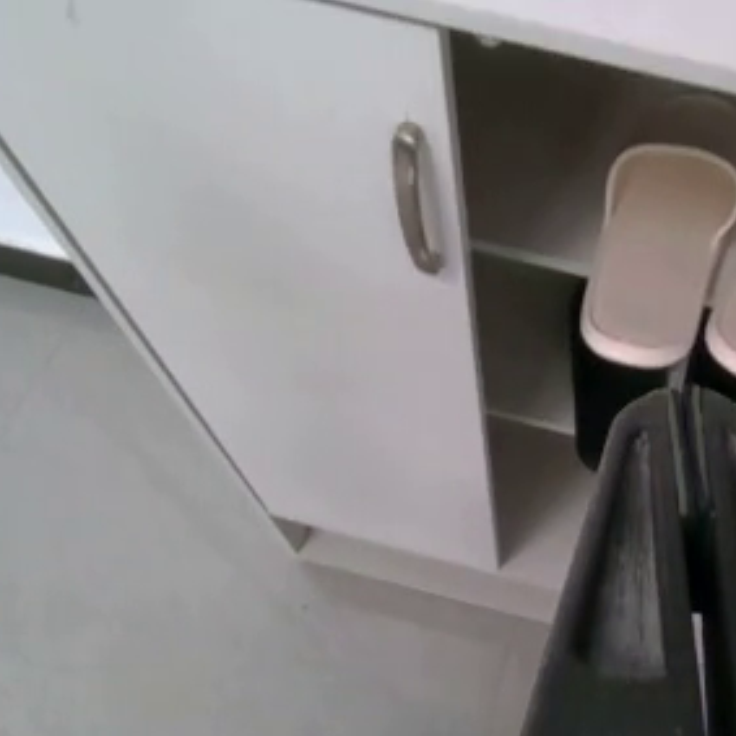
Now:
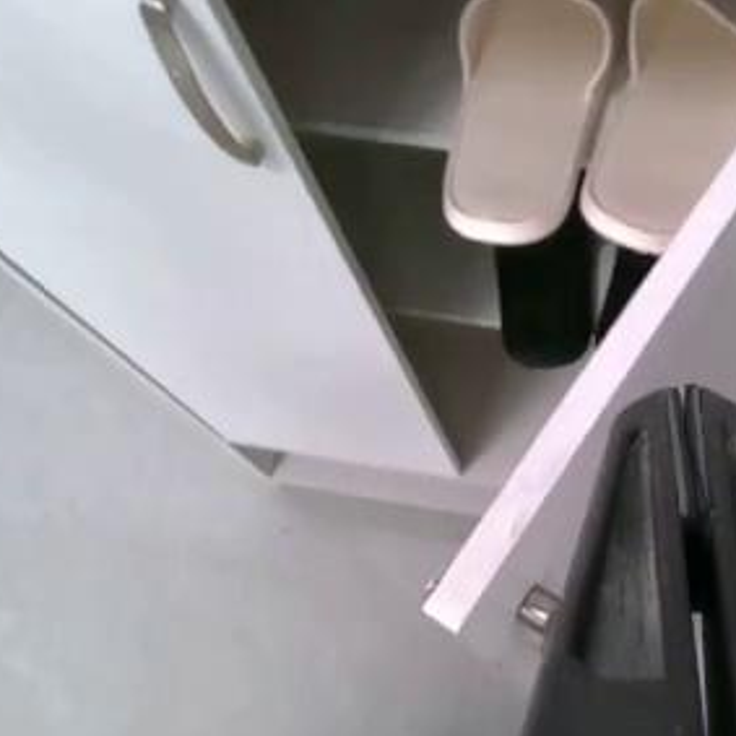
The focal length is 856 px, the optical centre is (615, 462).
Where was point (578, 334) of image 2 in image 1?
hidden
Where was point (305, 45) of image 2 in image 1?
[469, 174]
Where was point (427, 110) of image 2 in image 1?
[559, 238]
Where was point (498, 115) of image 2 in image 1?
[636, 253]
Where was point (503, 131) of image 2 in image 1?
[640, 267]
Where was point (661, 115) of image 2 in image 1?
out of view
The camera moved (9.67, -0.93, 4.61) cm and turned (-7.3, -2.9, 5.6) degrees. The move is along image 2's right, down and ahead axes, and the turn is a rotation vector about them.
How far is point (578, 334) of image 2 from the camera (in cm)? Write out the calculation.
Match in image 1: hidden, so can't triangulate
Depth: about 75.0 cm
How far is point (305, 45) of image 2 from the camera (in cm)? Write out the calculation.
Match in image 1: (469, 174)
Lens distortion: small
With the camera's turn undone = (469, 174) rotated by (7.3, 2.9, -5.6) degrees = (473, 64)
Parallax in x = 473 - 305 = 168 px
Pixels from centre = 473 - 615 = -142 px
Depth = (focal length * move right - pixels from centre * move ahead) / parallax = (856 * 9.67 - (-142) * 4.61) / 168 = (8277.52 - (-654.62)) / 168 = 8932.14 / 168 = 53.2 cm
